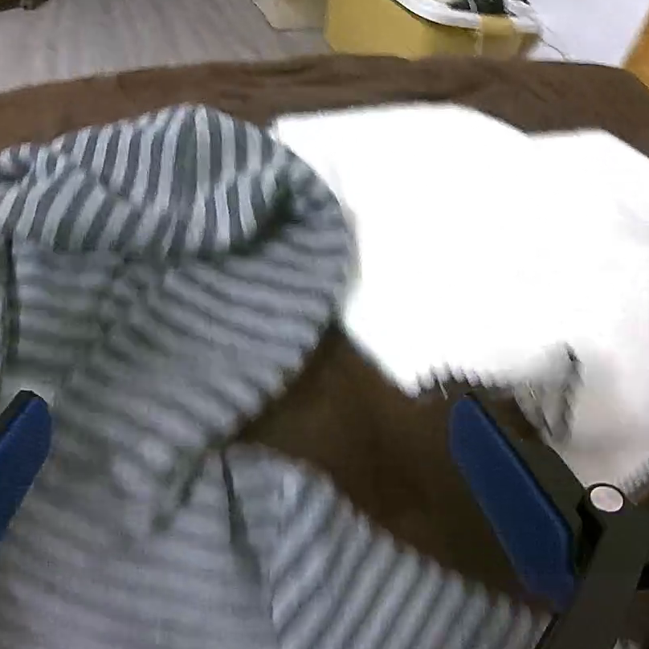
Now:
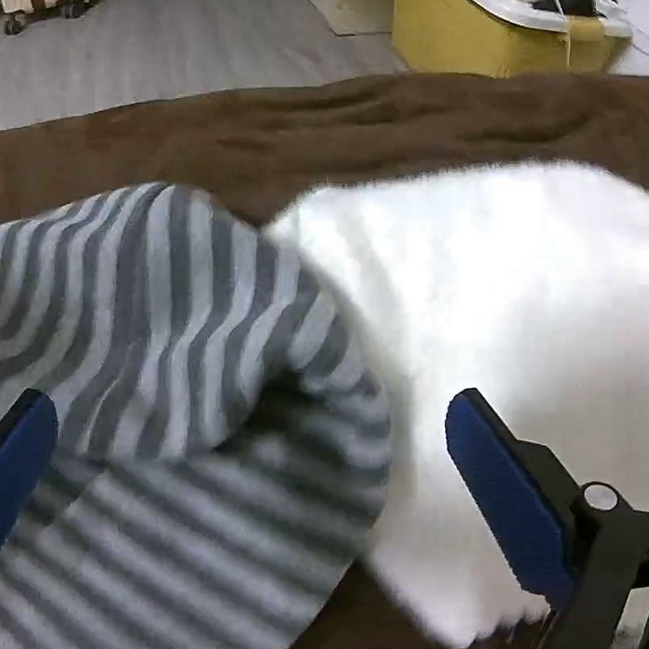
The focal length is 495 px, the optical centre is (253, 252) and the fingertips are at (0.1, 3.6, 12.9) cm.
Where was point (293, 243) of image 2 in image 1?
[279, 141]
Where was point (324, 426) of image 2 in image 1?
[306, 237]
